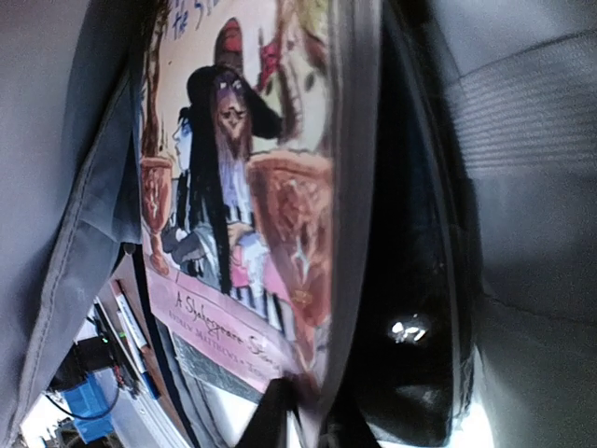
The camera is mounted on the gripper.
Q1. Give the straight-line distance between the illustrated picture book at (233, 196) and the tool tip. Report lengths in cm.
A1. 6.6

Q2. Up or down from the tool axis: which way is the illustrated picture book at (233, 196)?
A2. up

